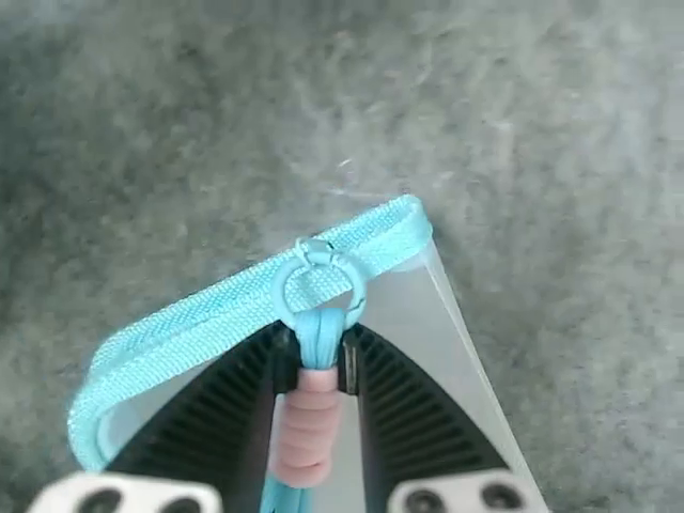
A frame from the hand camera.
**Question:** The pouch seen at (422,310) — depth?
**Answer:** 18.8 cm

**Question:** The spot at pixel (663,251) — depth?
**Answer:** 20.8 cm

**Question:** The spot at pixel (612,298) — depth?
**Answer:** 20.6 cm

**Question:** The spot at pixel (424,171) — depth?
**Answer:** 18.9 cm

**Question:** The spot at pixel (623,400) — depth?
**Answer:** 21.1 cm

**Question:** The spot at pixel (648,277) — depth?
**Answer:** 20.8 cm

